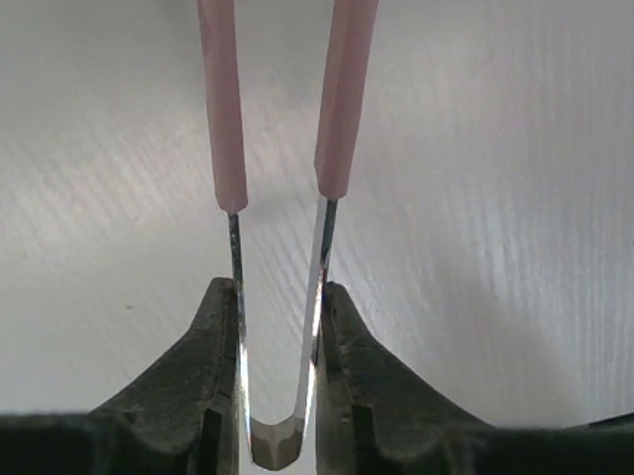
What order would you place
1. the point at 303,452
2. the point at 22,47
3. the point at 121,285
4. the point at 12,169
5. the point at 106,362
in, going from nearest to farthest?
the point at 22,47
the point at 12,169
the point at 121,285
the point at 106,362
the point at 303,452

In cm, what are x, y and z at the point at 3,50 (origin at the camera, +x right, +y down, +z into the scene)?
(-7.9, -4.7, 15.4)

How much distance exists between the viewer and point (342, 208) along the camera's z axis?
197 millimetres

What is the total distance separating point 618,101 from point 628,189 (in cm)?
3.4

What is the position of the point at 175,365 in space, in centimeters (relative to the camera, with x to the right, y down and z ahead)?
(-2.1, 1.9, 9.3)

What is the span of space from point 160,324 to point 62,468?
0.195 metres

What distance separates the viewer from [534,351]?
9.93 inches

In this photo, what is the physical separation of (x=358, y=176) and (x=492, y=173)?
1.63 inches

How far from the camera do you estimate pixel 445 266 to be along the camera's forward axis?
218 mm

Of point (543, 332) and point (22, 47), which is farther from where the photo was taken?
point (543, 332)

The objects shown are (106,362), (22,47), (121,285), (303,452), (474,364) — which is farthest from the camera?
(303,452)

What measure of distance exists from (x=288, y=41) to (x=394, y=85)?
32 millimetres

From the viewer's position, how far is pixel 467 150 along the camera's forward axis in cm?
18.9

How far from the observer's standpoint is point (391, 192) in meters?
0.195

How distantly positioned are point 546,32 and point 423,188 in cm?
5.6

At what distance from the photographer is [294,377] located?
243 millimetres

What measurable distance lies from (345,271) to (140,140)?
81 mm

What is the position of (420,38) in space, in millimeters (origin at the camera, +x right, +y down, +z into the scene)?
(27, -52, 165)

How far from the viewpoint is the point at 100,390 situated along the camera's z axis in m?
0.241

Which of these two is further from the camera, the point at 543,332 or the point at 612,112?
the point at 543,332

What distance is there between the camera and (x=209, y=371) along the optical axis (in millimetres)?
91

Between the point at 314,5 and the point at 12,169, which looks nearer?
the point at 314,5

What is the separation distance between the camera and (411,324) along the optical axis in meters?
0.235
